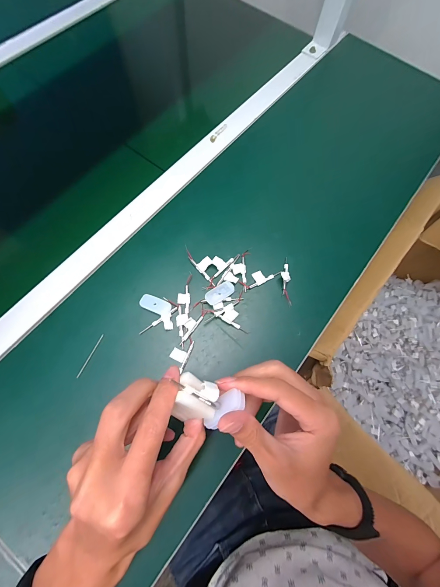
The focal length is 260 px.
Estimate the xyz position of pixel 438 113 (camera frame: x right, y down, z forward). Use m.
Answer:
(0.395, -0.324, 0.471)

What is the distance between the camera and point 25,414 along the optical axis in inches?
12.30

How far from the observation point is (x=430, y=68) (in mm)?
940

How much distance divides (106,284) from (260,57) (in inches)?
31.27

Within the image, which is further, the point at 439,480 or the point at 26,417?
the point at 439,480

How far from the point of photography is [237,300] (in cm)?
36.5

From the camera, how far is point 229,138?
0.46 meters

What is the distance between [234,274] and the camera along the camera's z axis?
14.73 inches

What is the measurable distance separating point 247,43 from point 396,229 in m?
0.68

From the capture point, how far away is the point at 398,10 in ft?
2.86

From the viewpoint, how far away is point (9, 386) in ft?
1.04

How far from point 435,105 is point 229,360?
59.4 centimetres

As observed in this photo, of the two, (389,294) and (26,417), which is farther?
(389,294)

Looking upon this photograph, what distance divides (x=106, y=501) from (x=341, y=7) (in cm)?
79.4

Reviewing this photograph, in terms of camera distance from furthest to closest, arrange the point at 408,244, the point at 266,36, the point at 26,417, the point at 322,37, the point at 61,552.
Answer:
the point at 266,36 > the point at 322,37 > the point at 408,244 > the point at 26,417 > the point at 61,552

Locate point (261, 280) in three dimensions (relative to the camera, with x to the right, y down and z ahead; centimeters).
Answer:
(6.0, -1.9, 37.5)

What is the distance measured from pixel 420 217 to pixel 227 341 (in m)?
0.38

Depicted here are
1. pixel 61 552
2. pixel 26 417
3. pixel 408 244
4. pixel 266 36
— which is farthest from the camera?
pixel 266 36

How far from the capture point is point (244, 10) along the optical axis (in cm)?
65.9

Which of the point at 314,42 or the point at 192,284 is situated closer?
the point at 192,284

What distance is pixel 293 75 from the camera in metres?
0.52

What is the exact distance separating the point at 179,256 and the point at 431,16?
3.947ft

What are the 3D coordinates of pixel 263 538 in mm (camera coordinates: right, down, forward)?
(66, 375, 400)
